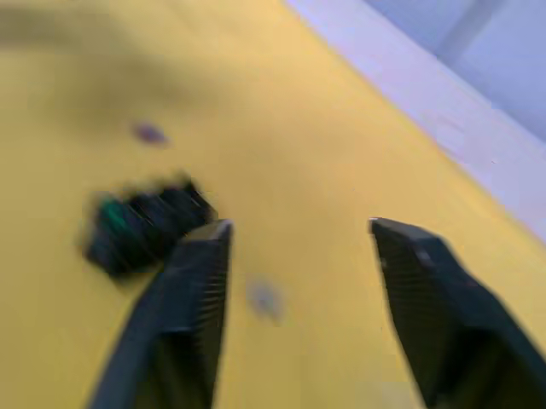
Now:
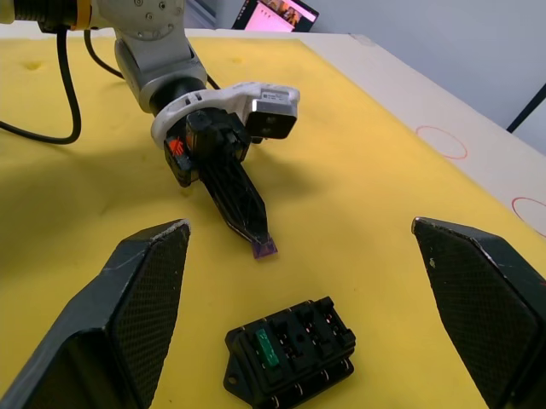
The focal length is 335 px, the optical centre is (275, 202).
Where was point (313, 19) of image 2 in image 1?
out of view
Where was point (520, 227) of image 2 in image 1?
[435, 150]
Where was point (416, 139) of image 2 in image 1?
[349, 66]
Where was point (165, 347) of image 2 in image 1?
on the gripper
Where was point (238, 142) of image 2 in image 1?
moved
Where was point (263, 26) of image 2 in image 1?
out of view
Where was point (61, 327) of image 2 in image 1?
on the gripper
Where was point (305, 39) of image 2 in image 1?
out of view
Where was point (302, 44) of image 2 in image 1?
out of view
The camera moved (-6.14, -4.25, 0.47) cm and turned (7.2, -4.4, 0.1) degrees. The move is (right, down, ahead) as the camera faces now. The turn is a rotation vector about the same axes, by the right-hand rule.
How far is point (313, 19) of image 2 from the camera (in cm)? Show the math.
In image 1: out of view, so can't triangulate
Estimated depth ≈ 108.6 cm
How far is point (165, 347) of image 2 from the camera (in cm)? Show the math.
In image 1: it moves with the camera, so can't triangulate
Estimated depth ≈ 8.1 cm
